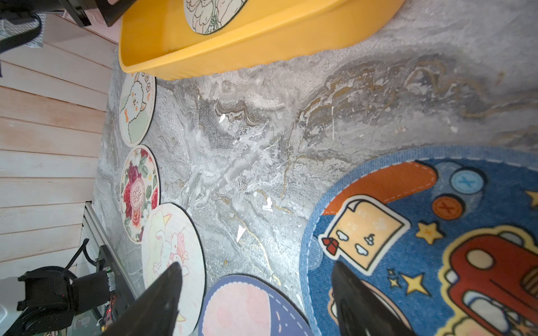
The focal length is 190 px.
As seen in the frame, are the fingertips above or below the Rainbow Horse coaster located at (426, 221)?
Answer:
below
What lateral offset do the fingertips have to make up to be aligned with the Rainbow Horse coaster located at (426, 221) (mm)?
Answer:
right by 106 mm
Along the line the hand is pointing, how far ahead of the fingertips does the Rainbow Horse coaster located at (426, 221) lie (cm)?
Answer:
3.1 cm
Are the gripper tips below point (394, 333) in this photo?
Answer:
no
